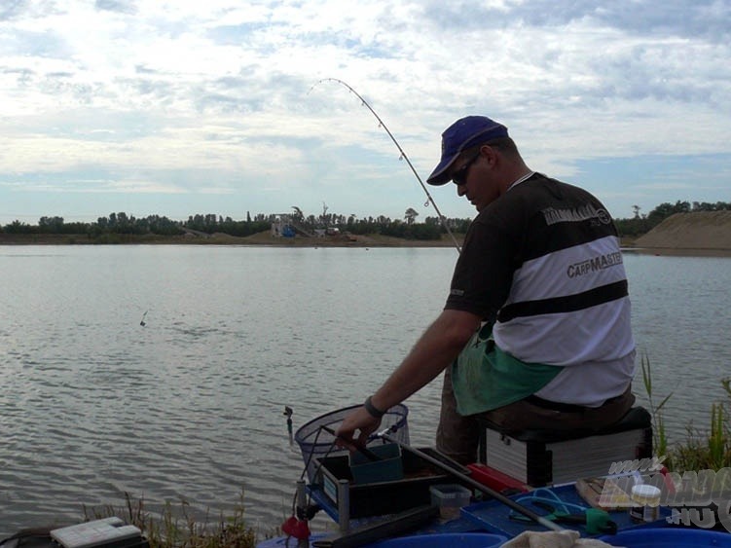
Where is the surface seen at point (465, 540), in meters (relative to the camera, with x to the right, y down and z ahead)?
(0.32, 0.85, 2.64)

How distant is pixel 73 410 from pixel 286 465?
11.5 ft

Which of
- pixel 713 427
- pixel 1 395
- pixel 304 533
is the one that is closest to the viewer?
pixel 304 533

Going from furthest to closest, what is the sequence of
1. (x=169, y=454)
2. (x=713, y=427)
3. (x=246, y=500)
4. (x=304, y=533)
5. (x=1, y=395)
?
(x=1, y=395)
(x=169, y=454)
(x=246, y=500)
(x=713, y=427)
(x=304, y=533)

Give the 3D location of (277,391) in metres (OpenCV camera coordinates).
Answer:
(-1.19, 1.60, 11.20)

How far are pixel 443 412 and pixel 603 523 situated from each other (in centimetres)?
130

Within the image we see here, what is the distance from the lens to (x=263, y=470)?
7709 millimetres

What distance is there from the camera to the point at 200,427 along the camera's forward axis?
9.21 metres

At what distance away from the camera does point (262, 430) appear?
9124mm

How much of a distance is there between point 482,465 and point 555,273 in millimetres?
899

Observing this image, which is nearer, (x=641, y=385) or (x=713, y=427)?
(x=713, y=427)

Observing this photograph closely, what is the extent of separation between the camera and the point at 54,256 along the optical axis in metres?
62.5

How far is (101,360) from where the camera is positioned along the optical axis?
1353 cm

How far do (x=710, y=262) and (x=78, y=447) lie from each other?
53.1 m

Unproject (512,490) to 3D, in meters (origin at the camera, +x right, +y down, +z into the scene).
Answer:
(0.53, 0.79, 3.03)

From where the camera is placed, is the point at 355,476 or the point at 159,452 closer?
the point at 355,476

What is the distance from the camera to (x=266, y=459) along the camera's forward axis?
805cm

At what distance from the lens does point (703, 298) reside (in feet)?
83.3

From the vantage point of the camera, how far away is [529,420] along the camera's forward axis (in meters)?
3.18

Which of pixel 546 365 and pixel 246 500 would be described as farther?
pixel 246 500

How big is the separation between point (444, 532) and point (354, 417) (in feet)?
1.71

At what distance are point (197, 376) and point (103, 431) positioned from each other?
3.33 m

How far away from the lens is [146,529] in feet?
17.4
